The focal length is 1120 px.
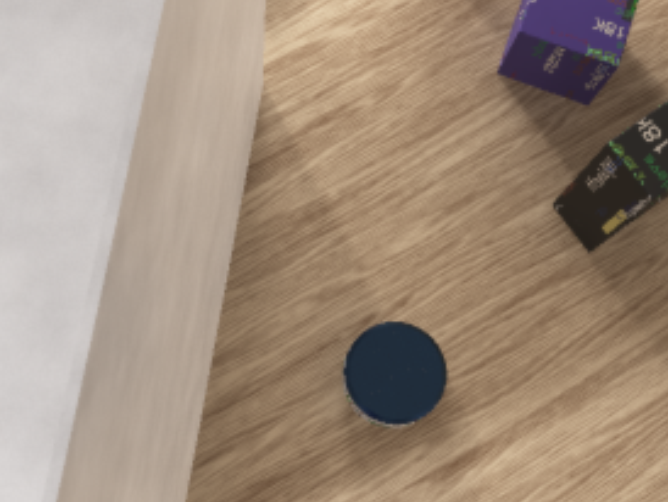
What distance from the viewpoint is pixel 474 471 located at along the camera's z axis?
3.063 feet

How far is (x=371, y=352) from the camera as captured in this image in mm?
917

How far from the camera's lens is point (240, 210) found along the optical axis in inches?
38.37

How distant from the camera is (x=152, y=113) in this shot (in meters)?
0.37

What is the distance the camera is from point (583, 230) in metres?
0.97

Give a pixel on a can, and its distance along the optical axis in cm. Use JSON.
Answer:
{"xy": [393, 374], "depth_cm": 91.3}

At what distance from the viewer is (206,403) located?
3.055 ft

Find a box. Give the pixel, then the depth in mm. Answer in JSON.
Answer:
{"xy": [569, 28], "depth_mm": 944}

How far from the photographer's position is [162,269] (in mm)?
477
